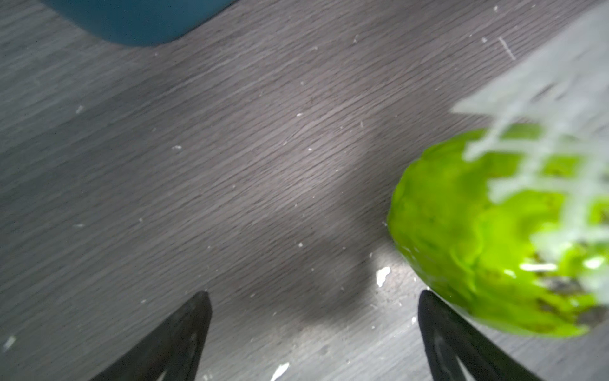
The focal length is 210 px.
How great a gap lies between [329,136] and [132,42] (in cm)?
11.2

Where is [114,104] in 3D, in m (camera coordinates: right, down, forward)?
(-0.102, -0.038, 0.111)

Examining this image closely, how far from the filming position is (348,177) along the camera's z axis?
0.394 feet

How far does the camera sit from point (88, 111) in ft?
0.359

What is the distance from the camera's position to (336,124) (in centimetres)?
12.1

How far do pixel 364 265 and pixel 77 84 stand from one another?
0.578 ft

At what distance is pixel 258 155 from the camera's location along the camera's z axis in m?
0.116

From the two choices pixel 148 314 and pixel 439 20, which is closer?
pixel 148 314

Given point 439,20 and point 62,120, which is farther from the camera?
point 439,20

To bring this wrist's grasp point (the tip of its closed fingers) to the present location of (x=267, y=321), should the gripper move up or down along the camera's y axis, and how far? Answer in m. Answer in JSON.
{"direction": "down", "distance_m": 0.018}

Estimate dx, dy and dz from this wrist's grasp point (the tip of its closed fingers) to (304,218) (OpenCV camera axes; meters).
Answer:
(-0.003, -0.032, 0.022)

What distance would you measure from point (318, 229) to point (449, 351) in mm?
70

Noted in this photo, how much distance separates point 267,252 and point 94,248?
86mm

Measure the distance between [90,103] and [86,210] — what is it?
52 millimetres

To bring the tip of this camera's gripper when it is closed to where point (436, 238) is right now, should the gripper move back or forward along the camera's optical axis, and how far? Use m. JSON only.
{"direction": "back", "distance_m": 0.025}

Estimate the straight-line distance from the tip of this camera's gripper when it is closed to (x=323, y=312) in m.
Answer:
0.026

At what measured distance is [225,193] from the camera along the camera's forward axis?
0.373 feet

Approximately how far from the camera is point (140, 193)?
0.110 meters

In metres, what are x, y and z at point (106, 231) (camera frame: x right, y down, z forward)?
(-0.103, 0.023, 0.108)

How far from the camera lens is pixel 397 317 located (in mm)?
119

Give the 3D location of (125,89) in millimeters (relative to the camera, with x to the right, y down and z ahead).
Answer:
(-97, -46, 112)

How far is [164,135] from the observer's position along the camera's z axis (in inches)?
4.42

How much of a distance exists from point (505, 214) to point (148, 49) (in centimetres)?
17.0

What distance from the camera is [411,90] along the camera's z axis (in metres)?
0.126
